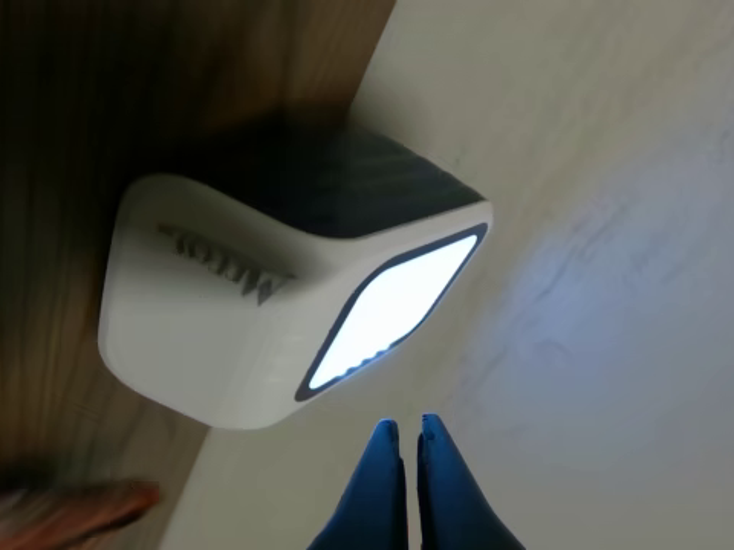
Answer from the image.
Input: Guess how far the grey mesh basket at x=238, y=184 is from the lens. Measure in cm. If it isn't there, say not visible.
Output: not visible
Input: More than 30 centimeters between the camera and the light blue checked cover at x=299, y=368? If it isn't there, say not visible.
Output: not visible
